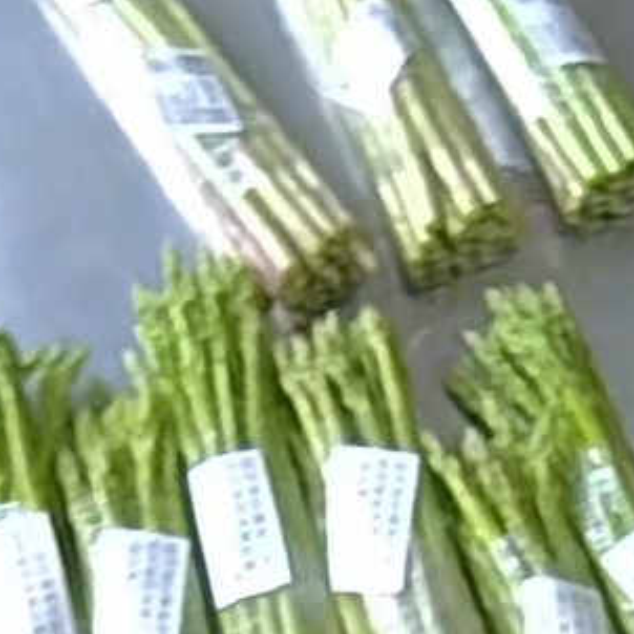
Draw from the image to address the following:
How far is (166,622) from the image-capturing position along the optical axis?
1.619 feet

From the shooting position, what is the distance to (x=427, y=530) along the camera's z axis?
1.626 feet

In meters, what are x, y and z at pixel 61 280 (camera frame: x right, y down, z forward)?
(-0.104, -0.015, 0.609)

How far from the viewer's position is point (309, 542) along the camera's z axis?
0.512 metres

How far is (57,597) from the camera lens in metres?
0.504

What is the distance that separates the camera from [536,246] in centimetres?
61.3

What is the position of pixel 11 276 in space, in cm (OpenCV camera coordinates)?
(-12.4, -1.7, 61.1)

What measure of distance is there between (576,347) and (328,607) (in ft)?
0.431

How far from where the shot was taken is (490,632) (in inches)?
19.45

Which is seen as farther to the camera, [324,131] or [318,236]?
[324,131]

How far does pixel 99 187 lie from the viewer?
2.063ft

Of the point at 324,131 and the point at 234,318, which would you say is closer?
the point at 234,318

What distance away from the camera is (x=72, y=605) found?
1.657 feet

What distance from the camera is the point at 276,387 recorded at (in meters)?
0.534

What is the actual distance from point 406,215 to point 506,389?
7.9 centimetres

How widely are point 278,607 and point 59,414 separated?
11.7 centimetres

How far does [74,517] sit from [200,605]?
0.180ft

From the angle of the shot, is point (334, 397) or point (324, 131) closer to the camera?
point (334, 397)

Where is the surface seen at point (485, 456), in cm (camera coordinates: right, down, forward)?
(5.9, 4.9, 50.7)

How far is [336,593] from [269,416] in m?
0.069

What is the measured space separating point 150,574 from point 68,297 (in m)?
0.146
